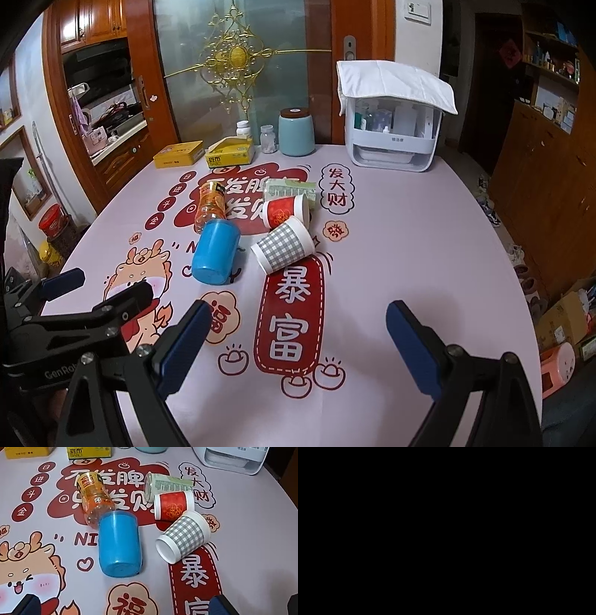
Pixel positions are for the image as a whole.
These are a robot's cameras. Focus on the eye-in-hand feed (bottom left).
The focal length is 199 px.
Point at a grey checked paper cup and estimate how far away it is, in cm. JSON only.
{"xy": [183, 535], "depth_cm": 31.7}
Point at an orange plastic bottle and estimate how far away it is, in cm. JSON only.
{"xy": [93, 498], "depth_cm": 36.1}
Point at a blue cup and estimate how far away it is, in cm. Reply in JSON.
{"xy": [120, 545], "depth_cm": 30.5}
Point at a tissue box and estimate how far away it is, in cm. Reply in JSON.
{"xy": [89, 449], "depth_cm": 54.8}
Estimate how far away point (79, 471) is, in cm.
53.1
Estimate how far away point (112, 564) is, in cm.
29.5
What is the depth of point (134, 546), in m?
0.313
